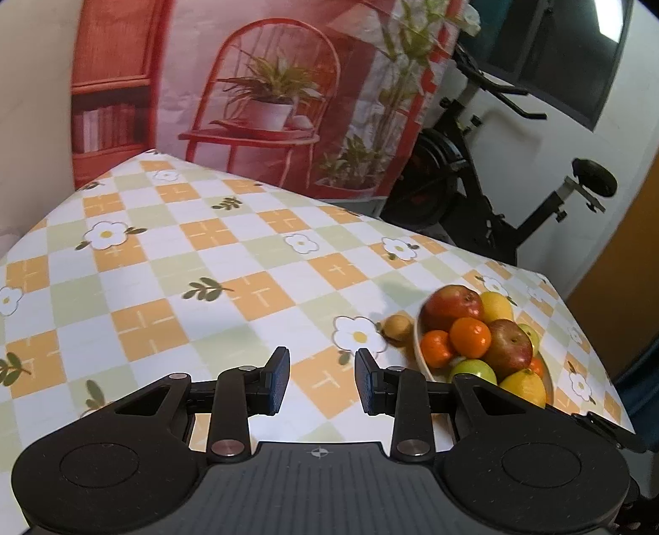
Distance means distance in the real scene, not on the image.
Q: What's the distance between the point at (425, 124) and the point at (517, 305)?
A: That's roughly 1.132 m.
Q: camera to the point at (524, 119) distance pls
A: 1.152 m or so.
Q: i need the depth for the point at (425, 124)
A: It's about 1.305 m away.
